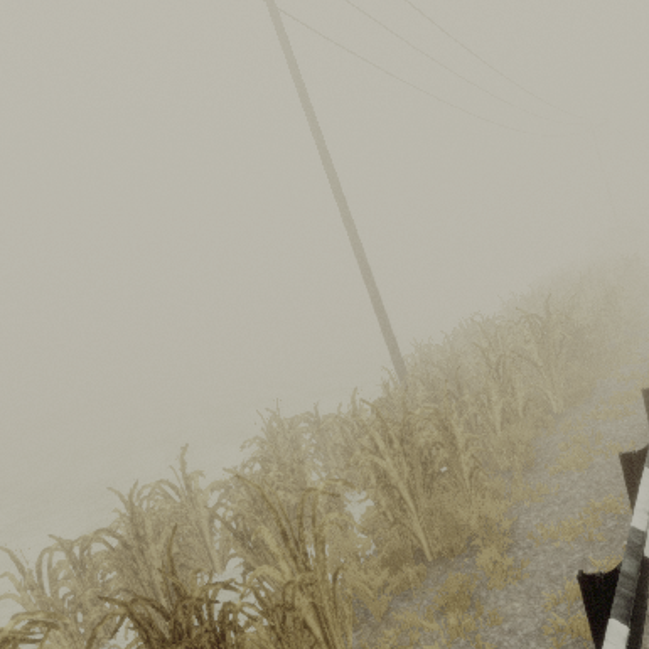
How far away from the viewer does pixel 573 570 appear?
14.7ft

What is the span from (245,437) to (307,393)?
7.26 m

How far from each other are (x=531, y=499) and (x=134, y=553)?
15.2ft

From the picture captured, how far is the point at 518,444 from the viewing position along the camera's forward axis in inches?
276

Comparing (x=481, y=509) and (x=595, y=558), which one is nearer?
(x=595, y=558)

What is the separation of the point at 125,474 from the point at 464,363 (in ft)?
50.2

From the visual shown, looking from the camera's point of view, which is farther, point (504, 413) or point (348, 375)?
point (348, 375)

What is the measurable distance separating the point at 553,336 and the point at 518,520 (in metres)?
4.39

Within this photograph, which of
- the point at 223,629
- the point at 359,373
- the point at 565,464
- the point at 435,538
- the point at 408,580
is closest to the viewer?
the point at 223,629

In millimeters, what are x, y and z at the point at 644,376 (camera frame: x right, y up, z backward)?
(6301, -1043, -9853)

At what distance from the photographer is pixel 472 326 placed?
15.2 metres

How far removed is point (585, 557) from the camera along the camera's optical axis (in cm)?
462

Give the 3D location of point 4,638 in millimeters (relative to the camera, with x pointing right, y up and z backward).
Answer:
(-1914, -1912, -3327)

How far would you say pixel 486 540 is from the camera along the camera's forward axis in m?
5.15

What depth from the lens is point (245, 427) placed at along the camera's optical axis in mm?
22830

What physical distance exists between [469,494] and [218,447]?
15.6 m

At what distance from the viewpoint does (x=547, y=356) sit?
931 cm

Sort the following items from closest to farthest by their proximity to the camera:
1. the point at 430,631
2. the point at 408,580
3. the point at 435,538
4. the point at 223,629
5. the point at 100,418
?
the point at 223,629 < the point at 430,631 < the point at 408,580 < the point at 435,538 < the point at 100,418

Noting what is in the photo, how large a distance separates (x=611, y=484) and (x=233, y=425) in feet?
66.6

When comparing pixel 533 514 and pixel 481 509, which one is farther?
pixel 533 514
